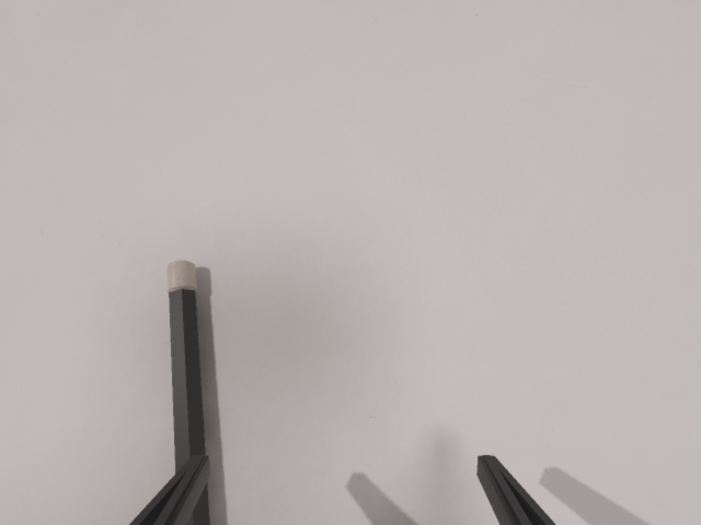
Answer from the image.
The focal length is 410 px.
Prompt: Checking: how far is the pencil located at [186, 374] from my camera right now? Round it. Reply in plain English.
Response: I'd say 5 inches.

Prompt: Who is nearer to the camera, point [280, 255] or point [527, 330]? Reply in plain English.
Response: Point [527, 330], by the look of it.

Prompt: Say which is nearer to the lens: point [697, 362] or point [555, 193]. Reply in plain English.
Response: The closer one is point [697, 362].

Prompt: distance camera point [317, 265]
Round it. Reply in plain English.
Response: Estimated at 5 inches.

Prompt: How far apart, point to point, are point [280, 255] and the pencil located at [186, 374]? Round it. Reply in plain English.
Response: Close to 2 inches.

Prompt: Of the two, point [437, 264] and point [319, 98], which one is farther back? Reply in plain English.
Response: Probably point [319, 98].

